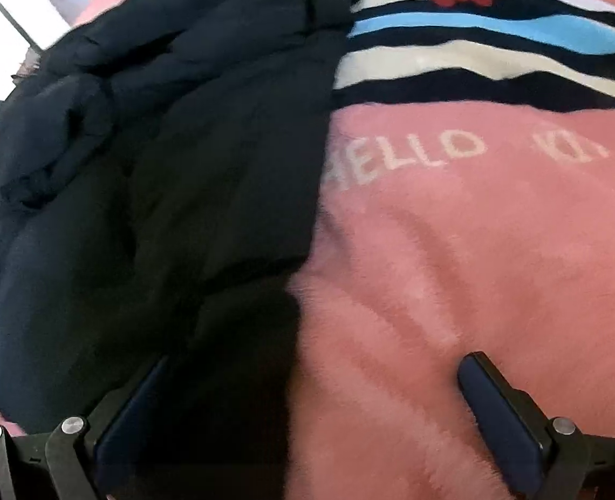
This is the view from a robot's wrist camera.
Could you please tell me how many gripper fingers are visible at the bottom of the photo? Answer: There are two gripper fingers visible.
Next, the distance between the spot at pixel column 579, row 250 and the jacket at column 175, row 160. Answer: 20.5 cm.
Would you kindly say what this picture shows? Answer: The picture shows a dark, padded garment lying on a pink, fuzzy blanket, seen from just behind a gripper.
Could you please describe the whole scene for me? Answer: A dark, puffy piece of clothing covers the left side of a soft pink blanket. The blanket has pale lettering that starts with "HELLO" and a band of dark, cream and blue stripes near the top. Two dark gripper fingers reach in from the bottom corners of the view.
